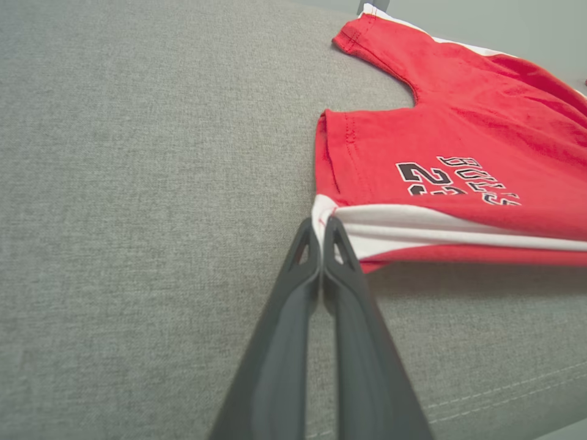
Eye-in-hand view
Query: Which is farther from the spot the photo was taken from, the point at (106, 386) or the point at (422, 339)?
(A) the point at (422, 339)
(B) the point at (106, 386)
Result: A
Query: Which is farther from the spot the photo was taken from, the point at (36, 212) or the point at (440, 67)?
(A) the point at (440, 67)
(B) the point at (36, 212)
Result: A
Query: Which is farther from the spot the photo was taken from, the point at (121, 117) or the point at (419, 217)?
(A) the point at (419, 217)
(B) the point at (121, 117)
Result: B
Query: depth from camera for the point at (162, 357)
(A) 116 millimeters
(B) 206 millimeters
Result: A
Query: Straight-line distance, the point at (162, 357) to the point at (121, 117)?
(A) 264 millimeters
(B) 34 millimeters
(C) 133 millimeters
(D) 67 millimeters
Result: C
